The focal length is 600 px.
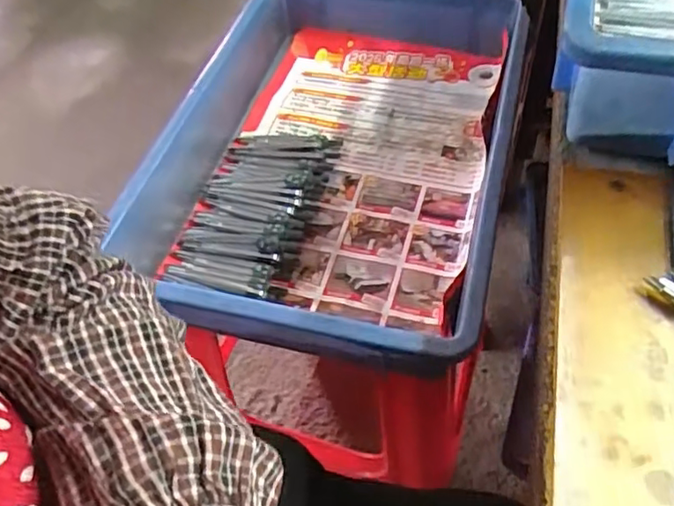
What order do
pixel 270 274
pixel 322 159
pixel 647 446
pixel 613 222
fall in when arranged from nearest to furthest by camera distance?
pixel 647 446 → pixel 613 222 → pixel 270 274 → pixel 322 159

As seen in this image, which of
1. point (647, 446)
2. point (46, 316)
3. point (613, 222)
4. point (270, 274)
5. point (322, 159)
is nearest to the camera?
point (647, 446)

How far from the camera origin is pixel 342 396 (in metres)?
0.803

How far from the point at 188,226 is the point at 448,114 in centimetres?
28.5

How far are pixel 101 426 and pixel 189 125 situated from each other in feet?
1.401

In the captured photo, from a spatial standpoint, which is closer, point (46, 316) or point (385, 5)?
point (46, 316)

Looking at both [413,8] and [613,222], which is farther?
[413,8]

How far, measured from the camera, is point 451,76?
2.123ft

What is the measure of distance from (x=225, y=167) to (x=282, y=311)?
23.7cm

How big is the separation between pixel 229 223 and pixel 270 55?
0.231 m

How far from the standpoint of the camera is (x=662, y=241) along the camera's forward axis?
30.6cm

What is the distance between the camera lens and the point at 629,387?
26.4cm

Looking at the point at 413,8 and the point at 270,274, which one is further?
the point at 413,8

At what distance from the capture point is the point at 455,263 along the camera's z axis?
50.4 centimetres

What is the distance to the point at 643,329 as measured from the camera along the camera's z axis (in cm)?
28.1

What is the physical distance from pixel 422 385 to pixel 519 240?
0.448 m

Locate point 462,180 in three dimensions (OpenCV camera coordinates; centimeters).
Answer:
(11.8, -6.8, 56.0)

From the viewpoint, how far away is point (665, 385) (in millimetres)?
263

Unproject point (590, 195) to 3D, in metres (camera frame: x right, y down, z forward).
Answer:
(0.140, -0.032, 0.329)

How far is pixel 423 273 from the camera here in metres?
0.503

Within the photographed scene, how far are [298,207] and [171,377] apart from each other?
0.962 ft

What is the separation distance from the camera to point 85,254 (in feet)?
0.965

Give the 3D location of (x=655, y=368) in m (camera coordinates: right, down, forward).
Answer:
(0.143, 0.052, 0.268)
